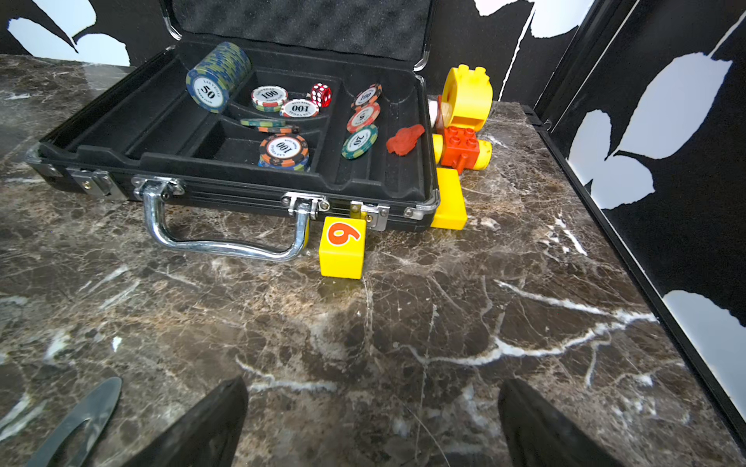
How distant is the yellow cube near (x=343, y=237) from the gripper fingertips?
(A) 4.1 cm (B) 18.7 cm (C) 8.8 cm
C

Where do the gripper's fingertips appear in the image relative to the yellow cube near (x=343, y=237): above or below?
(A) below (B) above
A

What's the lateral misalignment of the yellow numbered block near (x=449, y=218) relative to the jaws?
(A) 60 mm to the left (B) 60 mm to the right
B

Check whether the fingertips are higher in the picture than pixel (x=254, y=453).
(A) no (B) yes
B

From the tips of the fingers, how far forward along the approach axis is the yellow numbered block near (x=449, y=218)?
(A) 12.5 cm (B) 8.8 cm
A

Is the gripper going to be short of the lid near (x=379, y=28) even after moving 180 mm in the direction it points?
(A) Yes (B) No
A

